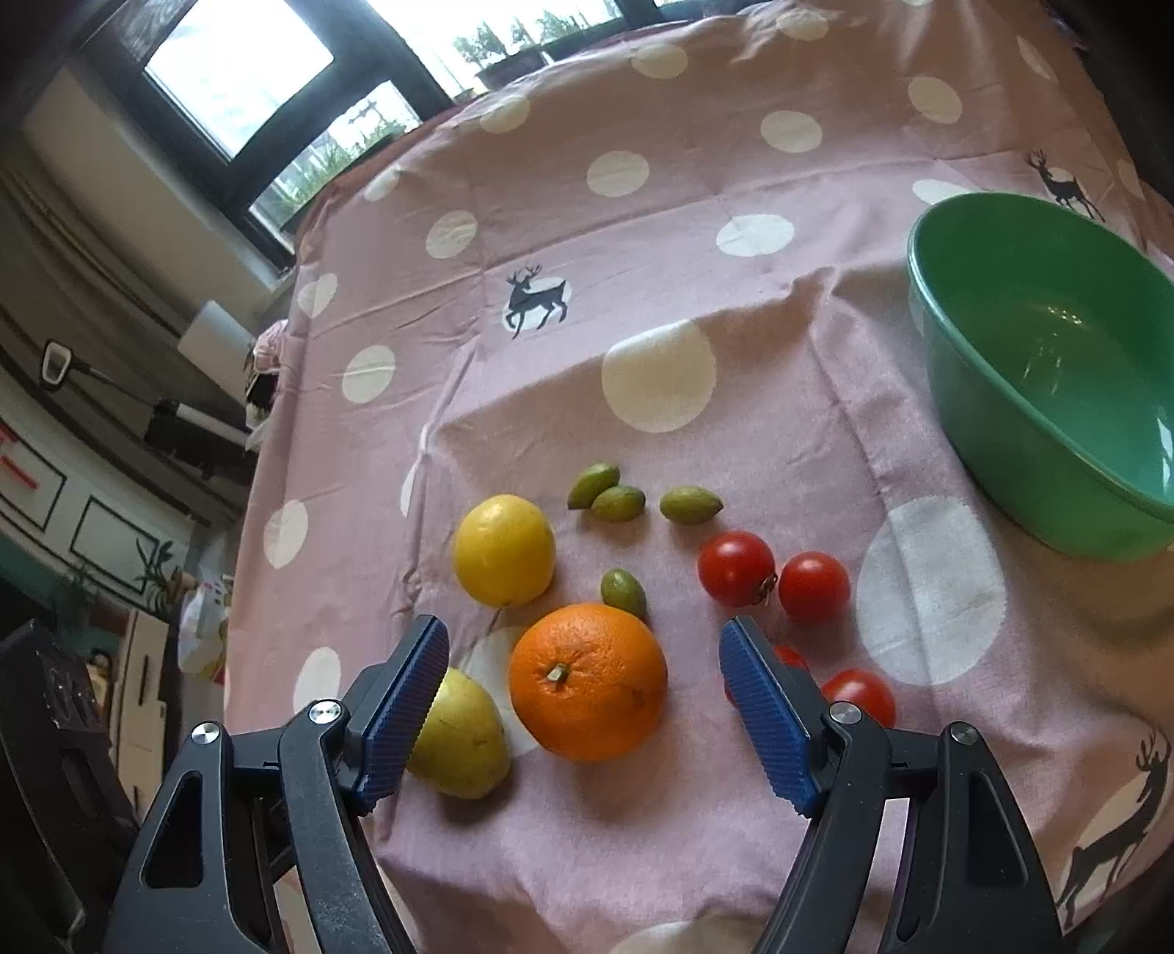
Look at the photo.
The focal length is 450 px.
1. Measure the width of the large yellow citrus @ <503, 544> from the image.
It measures about 5.0 centimeters.
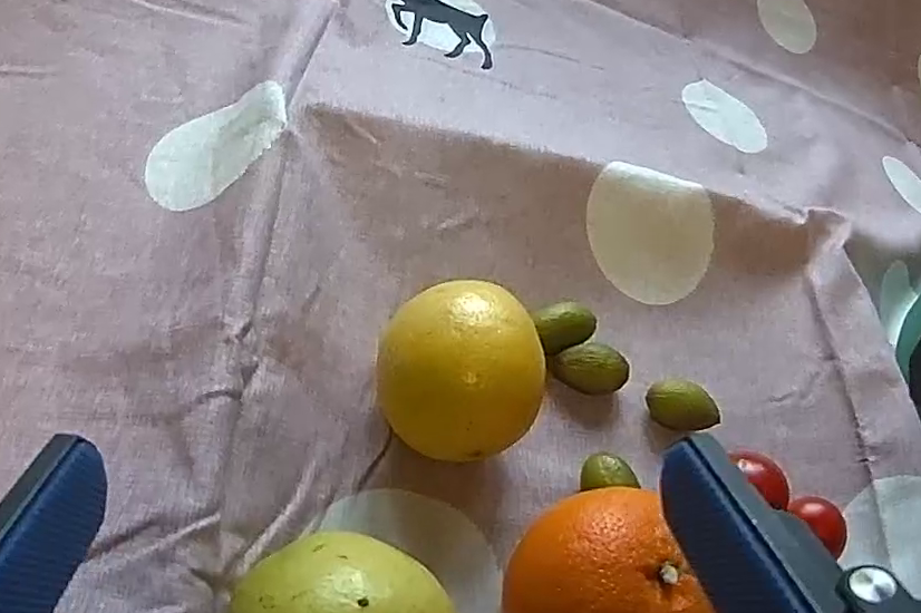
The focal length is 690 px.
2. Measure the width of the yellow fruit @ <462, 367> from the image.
It measures about 4.9 centimeters.
